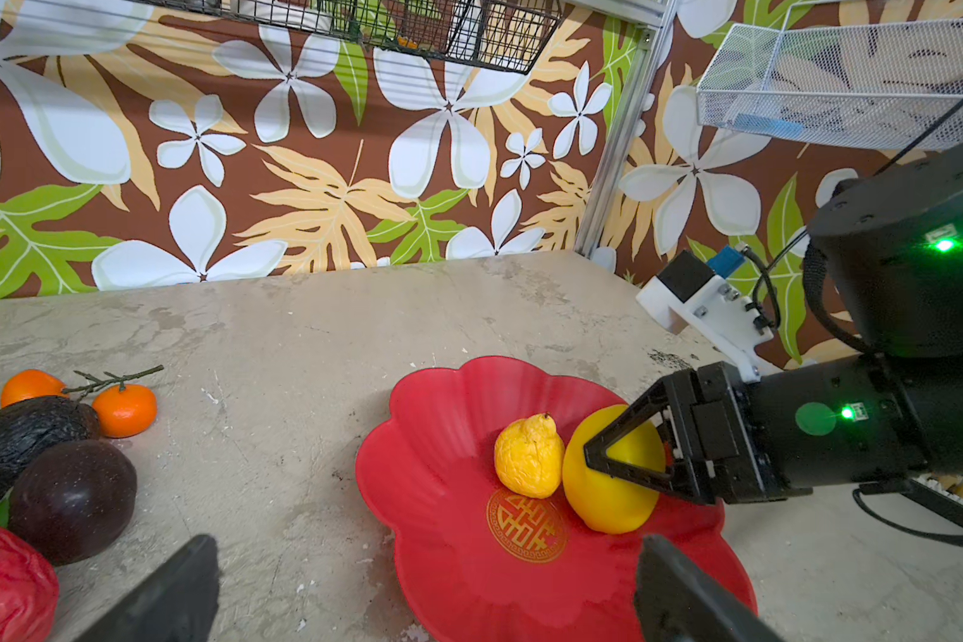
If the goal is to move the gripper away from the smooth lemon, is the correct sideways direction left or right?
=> left
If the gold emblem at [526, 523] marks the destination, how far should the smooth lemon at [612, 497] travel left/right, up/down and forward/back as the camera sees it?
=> left 53 mm, down 28 mm, forward 26 mm
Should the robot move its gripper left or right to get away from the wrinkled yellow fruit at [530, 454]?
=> left
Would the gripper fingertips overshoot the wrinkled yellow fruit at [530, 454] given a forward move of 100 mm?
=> nope
